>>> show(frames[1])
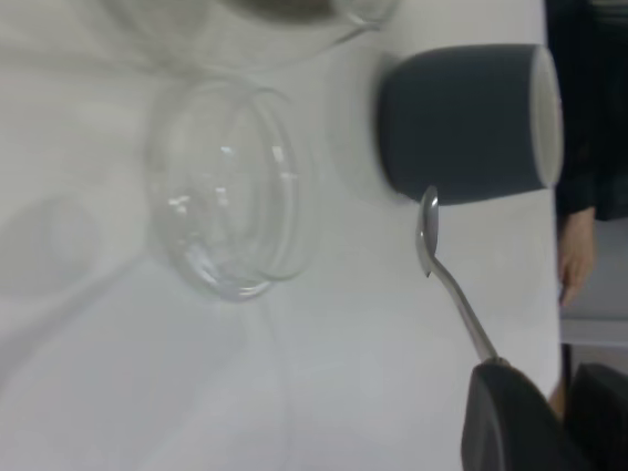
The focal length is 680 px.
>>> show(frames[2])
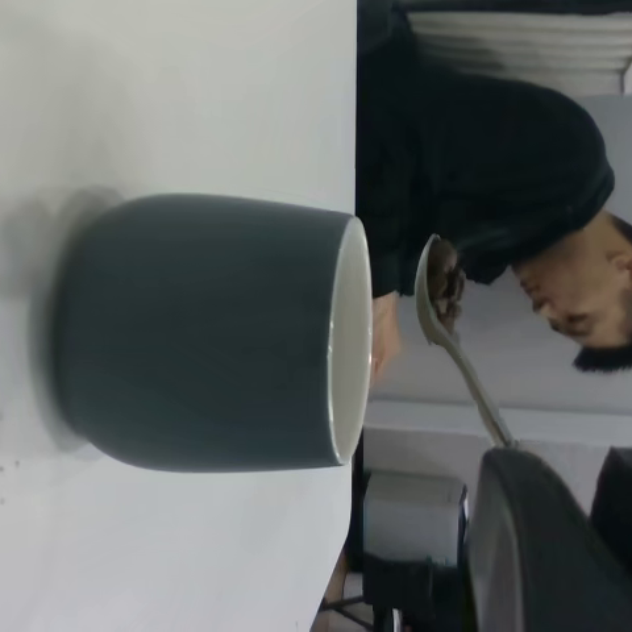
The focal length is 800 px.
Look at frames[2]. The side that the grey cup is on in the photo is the left.
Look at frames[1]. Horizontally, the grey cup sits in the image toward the right.
